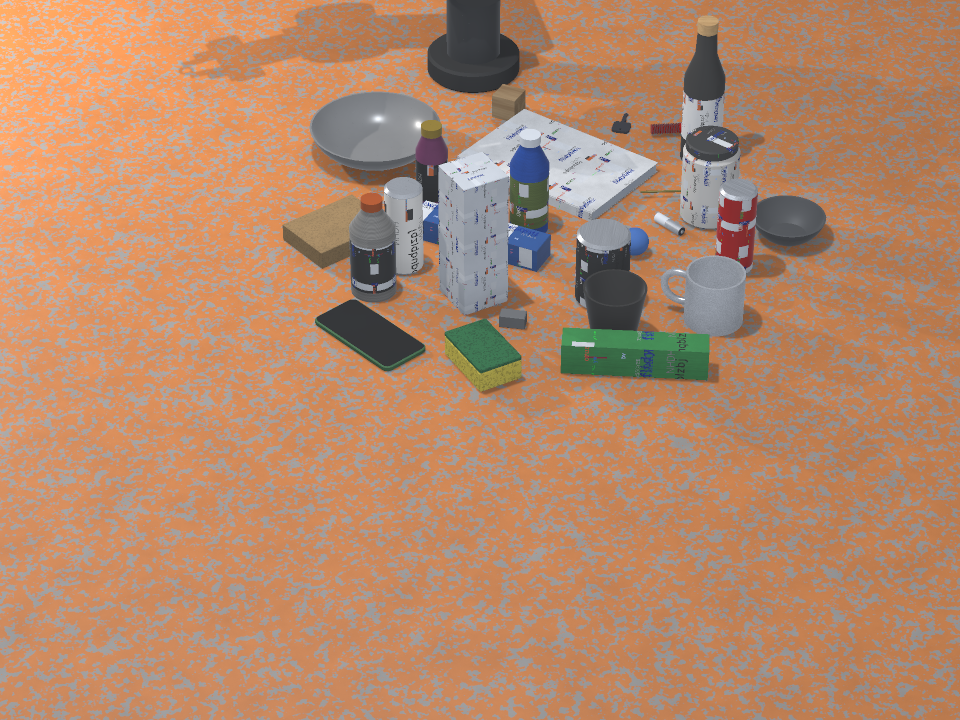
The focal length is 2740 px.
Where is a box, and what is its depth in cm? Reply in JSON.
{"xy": [635, 353], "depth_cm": 361.3}
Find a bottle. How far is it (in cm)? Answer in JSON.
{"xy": [372, 251], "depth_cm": 371.9}
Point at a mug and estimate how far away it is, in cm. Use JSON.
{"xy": [710, 294], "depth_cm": 366.9}
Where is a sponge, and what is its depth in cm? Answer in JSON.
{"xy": [483, 355], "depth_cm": 361.3}
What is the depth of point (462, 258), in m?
3.69
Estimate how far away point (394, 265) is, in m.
3.76
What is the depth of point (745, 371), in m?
3.65
